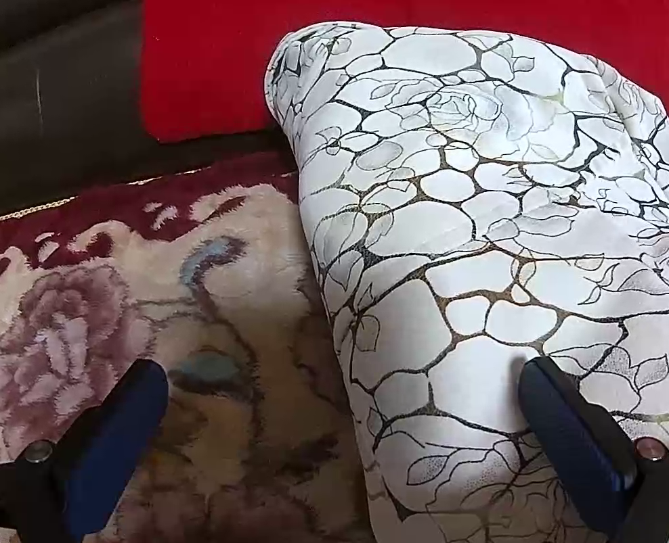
What's the depth of the point at (x=157, y=16) in this frame?
About 265 millimetres
What's the depth of the point at (x=607, y=290) in this frame?
About 125 millimetres
What's the depth of the point at (x=487, y=335) in this frame?
About 119 millimetres
What's the depth of the point at (x=105, y=438) in this frame?
About 82 millimetres
What's the depth of the point at (x=113, y=104) in this frame?
About 290 millimetres
